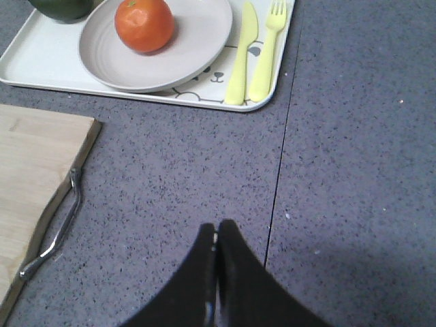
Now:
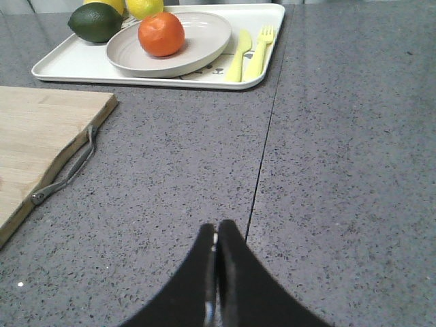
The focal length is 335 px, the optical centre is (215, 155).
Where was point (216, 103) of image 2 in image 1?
[216, 130]
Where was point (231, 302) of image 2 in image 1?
on the gripper
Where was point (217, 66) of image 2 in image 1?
[216, 68]
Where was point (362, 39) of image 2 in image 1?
[398, 23]
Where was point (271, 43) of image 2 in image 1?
[283, 29]
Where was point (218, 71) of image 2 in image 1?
[217, 77]
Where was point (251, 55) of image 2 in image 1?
[257, 50]
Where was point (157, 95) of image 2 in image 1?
[147, 114]
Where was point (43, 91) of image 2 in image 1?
[13, 111]
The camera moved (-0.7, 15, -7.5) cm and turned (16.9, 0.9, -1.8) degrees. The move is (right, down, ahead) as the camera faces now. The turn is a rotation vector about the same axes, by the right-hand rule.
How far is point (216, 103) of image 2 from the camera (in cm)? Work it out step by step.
In image 1: (216, 130)
Lens distortion: small
Corrected for the turn = (216, 130) rotated by (-16.9, -0.9, 1.8) degrees = (210, 230)
Parallax in y = 230 − 103 = 127 px
Pixels from centre = 230 − 155 = 75 px
Depth = (focal length × move down − pixels from centre × move ahead) / parallax = (335 × 15 − 75 × (-7.5)) / 127 = (5025 − (-562.5)) / 127 = 5587.5 / 127 = 44.0 cm
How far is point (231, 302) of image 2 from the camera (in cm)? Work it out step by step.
In image 1: it moves with the camera, so can't triangulate
Estimated depth ≈ 7.0 cm
